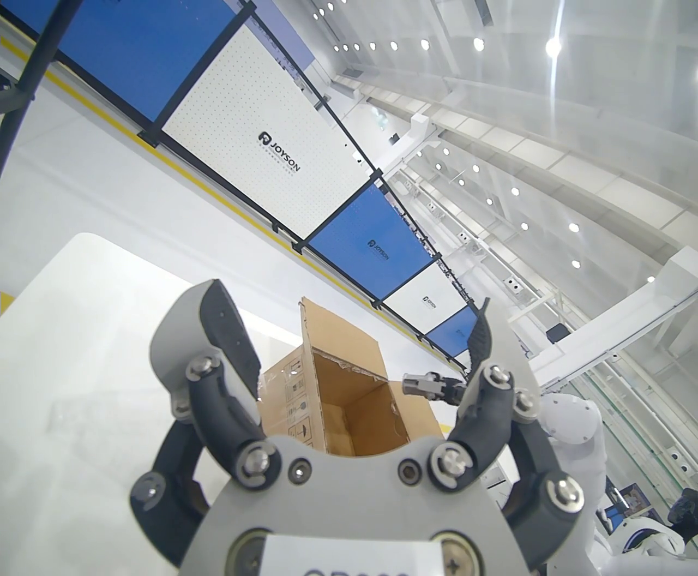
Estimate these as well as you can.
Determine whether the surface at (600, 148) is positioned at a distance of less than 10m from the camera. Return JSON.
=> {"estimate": true}
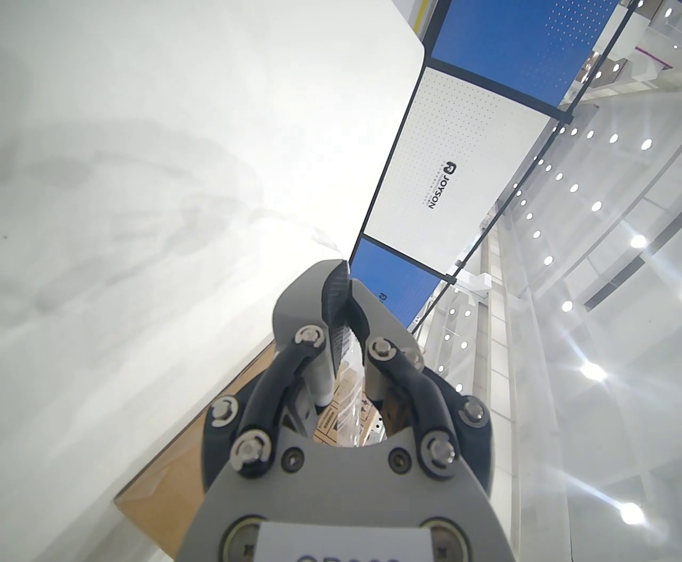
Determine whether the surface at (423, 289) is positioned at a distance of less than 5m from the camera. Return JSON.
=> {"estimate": true}
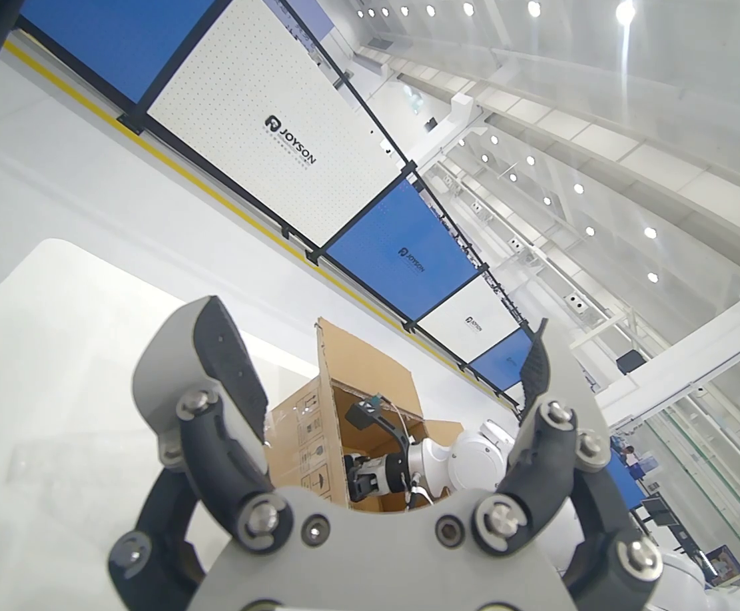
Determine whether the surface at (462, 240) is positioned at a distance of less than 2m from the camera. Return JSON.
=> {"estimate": false}
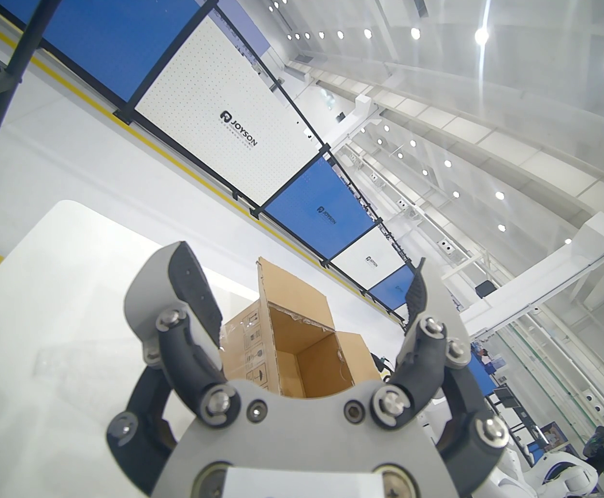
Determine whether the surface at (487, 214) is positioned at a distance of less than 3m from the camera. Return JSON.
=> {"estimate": false}
